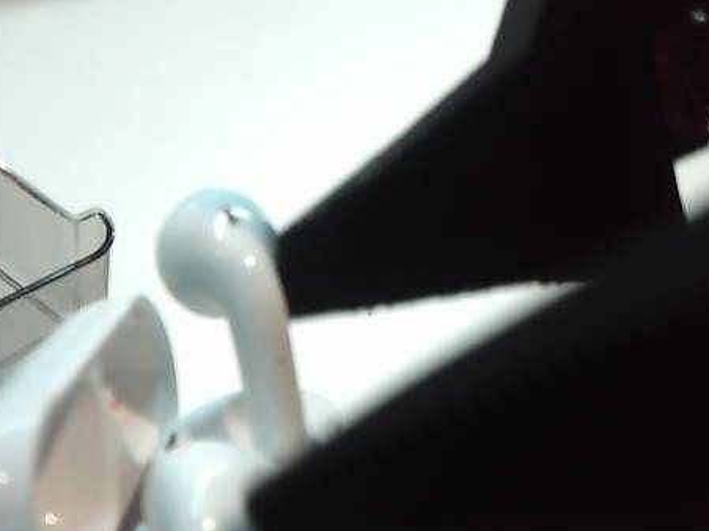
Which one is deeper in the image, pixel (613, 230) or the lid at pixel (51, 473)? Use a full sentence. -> Seen from the camera, of the lid at pixel (51, 473) and pixel (613, 230) the further one is pixel (613, 230).
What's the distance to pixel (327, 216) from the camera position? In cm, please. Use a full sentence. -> Pixel (327, 216) has a depth from the camera of 11.3 cm.
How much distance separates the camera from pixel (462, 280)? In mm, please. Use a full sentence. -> From the lens, pixel (462, 280) is about 121 mm away.
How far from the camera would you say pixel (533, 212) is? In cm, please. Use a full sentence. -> Seen from the camera, pixel (533, 212) lies at a depth of 12.1 cm.
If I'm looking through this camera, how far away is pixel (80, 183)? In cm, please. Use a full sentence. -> The z-distance from the camera to pixel (80, 183) is 37.6 cm.
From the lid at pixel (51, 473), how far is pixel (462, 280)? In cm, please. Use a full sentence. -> The segment joining the lid at pixel (51, 473) and pixel (462, 280) has a length of 7.5 cm.
